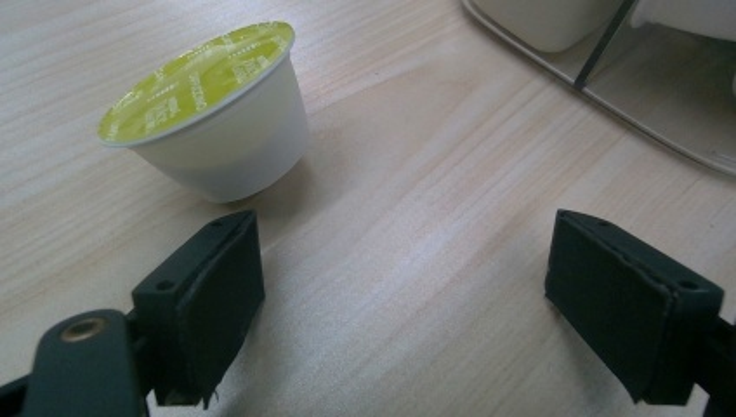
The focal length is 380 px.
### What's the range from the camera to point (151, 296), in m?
0.060 m

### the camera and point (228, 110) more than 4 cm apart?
yes

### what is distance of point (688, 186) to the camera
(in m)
0.119 m

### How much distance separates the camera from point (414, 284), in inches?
4.1 in

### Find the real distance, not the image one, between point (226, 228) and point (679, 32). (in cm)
19.1 cm

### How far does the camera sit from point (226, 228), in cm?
8.2 cm

